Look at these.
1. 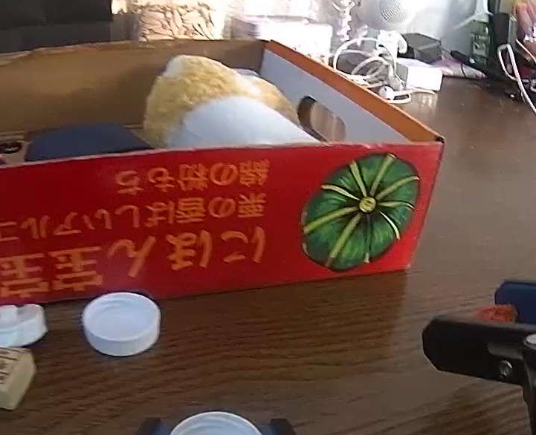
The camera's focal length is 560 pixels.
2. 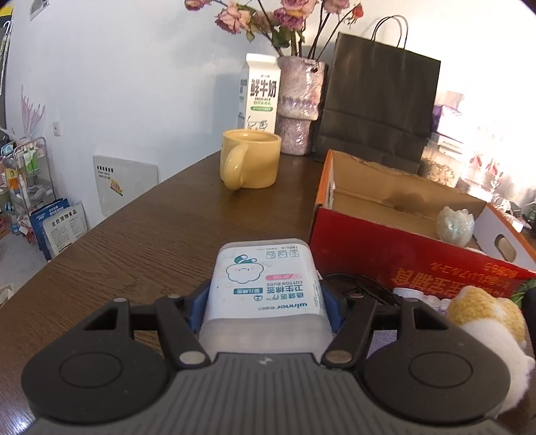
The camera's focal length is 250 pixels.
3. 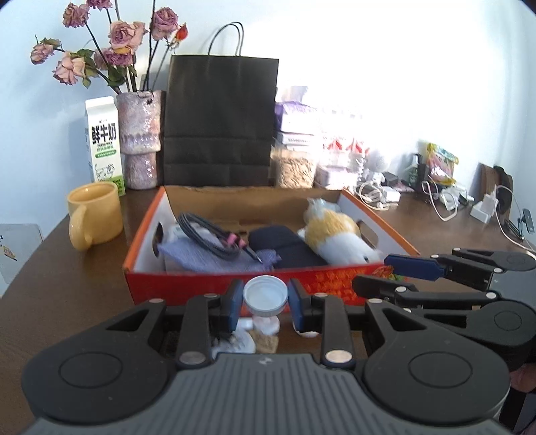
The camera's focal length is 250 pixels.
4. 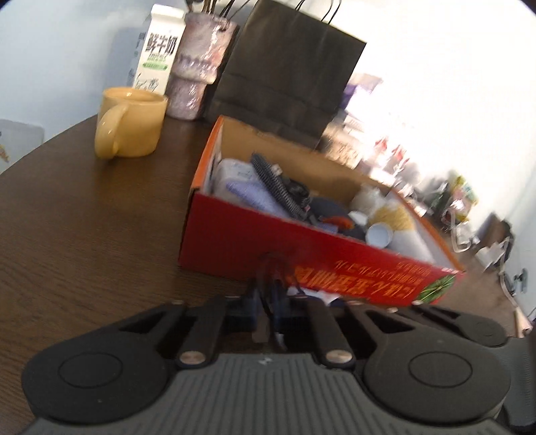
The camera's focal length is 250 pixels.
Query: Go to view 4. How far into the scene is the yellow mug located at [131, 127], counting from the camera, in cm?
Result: Around 25.8 cm
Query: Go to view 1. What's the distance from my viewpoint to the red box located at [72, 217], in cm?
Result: Around 19.7 cm
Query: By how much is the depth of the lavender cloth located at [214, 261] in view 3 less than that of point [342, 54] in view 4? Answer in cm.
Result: 15.8 cm
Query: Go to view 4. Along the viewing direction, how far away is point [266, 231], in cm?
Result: Around 16.5 cm
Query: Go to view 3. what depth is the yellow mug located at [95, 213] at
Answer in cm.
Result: Around 31.9 cm
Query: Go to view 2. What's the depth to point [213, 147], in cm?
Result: Around 76.5 cm
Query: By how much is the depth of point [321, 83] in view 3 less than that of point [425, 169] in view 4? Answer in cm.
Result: 10.4 cm
